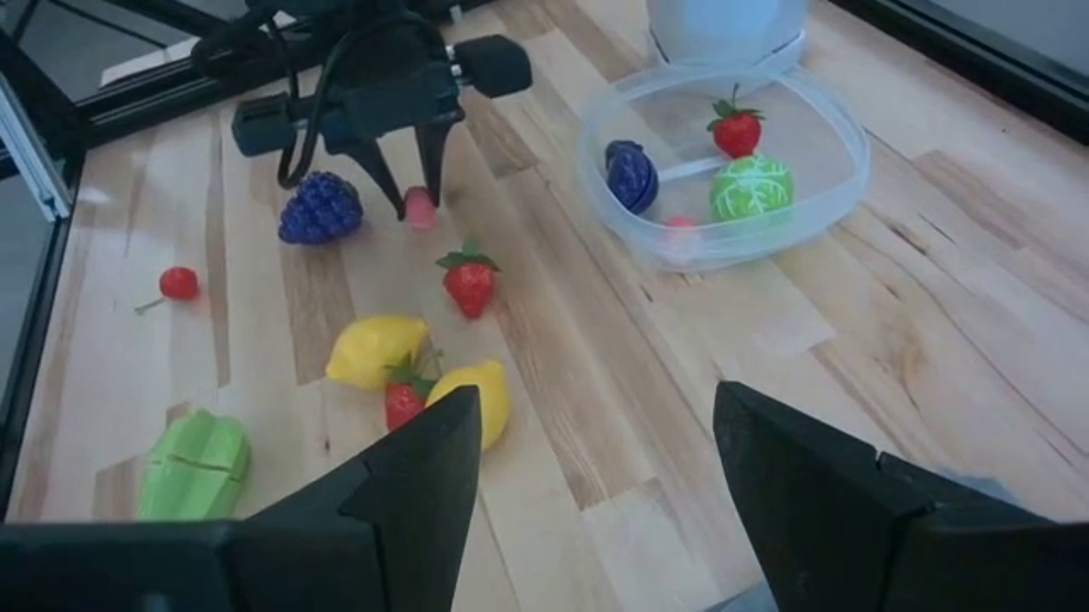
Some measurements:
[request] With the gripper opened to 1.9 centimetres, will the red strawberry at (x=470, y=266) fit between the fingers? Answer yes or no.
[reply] no
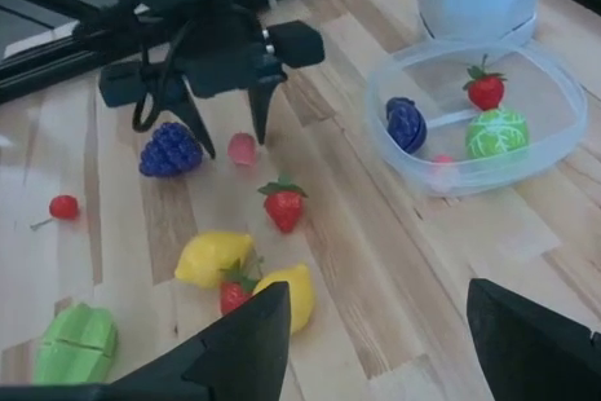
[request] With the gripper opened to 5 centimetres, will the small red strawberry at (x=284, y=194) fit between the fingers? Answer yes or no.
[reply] yes
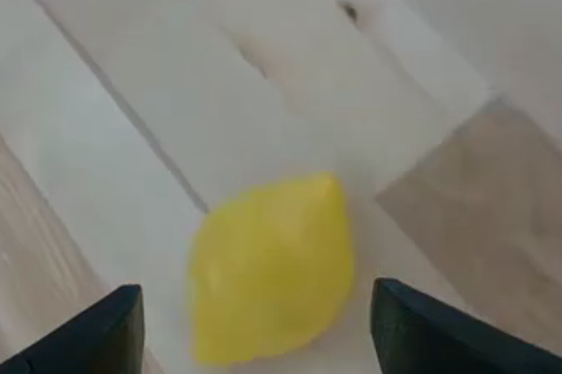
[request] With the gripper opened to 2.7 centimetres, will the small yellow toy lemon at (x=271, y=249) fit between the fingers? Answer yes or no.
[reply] no
